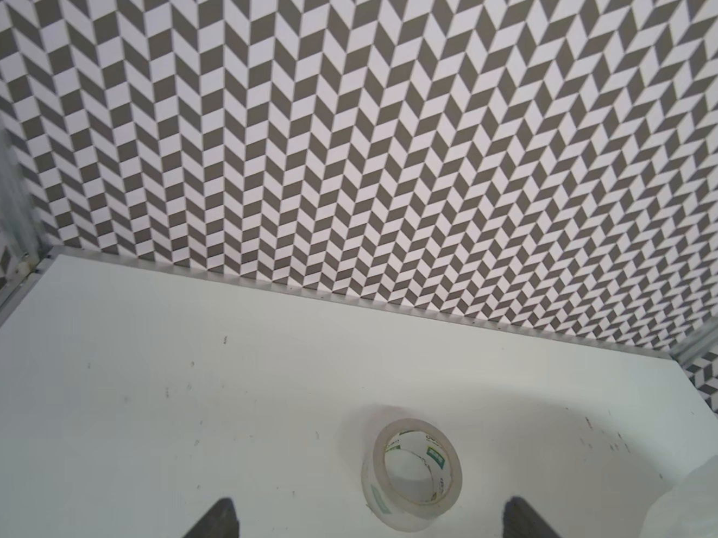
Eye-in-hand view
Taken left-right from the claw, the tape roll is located 7 cm to the right.
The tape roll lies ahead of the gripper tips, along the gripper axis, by 24 cm.
